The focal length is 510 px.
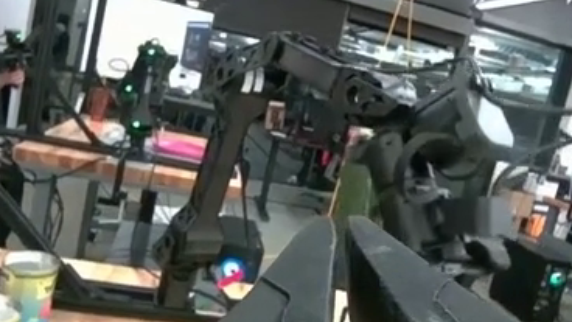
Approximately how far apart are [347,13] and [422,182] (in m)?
4.732

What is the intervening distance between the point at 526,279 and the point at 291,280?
12.880ft

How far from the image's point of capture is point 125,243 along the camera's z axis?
9.403 feet

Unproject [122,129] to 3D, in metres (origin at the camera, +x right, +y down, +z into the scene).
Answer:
(-0.690, -0.132, 2.168)

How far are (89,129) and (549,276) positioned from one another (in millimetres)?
3086

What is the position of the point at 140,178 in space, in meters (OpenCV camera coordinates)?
(-0.494, 0.058, 1.749)

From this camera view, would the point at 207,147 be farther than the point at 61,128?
No

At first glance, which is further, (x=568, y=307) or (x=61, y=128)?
(x=568, y=307)

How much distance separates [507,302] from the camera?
3.622 metres

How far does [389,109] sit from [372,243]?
0.387m

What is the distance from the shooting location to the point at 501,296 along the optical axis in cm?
368.5

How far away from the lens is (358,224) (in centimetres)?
9.8

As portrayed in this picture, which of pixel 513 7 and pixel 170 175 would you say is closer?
pixel 170 175

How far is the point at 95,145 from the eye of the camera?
1893 millimetres

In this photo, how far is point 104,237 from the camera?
2.869 m

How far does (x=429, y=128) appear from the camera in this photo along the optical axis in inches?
17.14

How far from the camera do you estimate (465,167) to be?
16.85 inches

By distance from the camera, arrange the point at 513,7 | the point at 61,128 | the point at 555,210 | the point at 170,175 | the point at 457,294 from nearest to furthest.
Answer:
the point at 457,294 → the point at 170,175 → the point at 61,128 → the point at 555,210 → the point at 513,7

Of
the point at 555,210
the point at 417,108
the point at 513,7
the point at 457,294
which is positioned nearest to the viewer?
the point at 457,294

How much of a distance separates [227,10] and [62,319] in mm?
4363

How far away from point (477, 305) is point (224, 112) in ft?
2.095

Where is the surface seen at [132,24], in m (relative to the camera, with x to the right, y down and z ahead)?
(-1.353, -1.213, 4.539)

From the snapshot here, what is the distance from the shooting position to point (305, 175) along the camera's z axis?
5.105 m
